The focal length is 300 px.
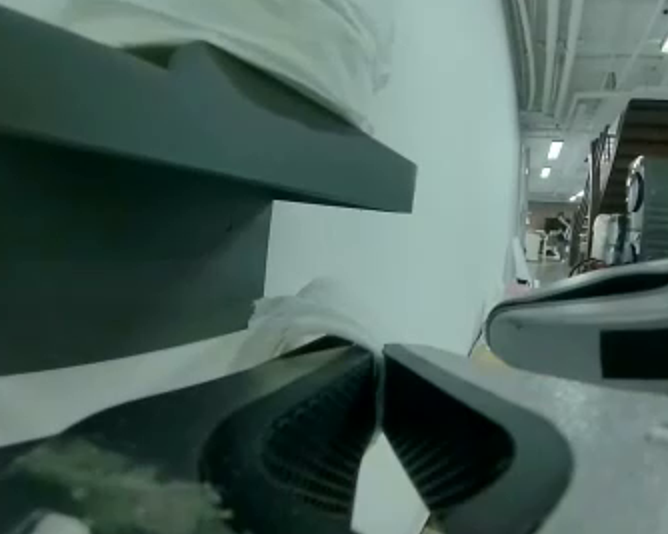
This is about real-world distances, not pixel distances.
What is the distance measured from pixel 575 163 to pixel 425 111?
5545mm

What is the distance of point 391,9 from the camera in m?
0.226

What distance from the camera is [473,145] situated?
66.6 cm

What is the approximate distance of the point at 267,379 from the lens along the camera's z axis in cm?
8.5

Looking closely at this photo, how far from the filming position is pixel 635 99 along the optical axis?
2239 millimetres

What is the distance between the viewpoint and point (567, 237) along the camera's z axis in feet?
15.312

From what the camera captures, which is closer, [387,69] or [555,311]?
[555,311]

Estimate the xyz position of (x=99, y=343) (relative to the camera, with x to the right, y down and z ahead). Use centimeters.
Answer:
(-9.5, 3.6, 11.2)

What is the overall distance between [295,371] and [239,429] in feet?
0.110

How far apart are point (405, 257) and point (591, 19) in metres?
2.916

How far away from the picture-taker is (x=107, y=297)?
112 mm

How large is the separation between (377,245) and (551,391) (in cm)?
24.5

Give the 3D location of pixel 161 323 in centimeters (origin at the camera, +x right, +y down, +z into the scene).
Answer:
(-8.4, 3.0, 14.4)

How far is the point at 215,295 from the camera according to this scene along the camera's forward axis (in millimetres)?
156

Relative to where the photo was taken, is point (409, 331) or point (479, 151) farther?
point (479, 151)

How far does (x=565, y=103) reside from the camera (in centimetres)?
272.5

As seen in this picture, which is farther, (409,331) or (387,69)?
(409,331)

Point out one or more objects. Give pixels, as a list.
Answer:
- dark grey holder shelf (103, 103)
